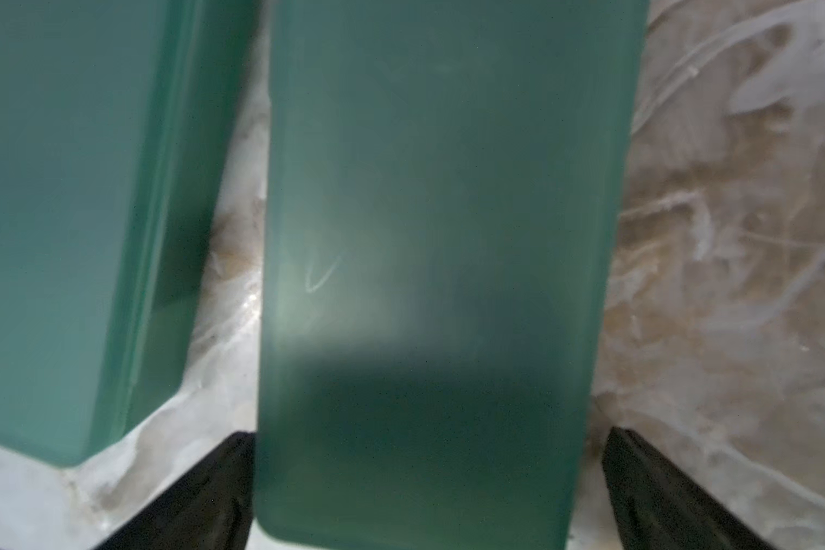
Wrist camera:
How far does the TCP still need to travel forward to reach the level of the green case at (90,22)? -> about 19 millimetres
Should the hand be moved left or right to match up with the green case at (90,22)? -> left
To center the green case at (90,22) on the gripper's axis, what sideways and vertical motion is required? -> left 68 millimetres / up 92 millimetres
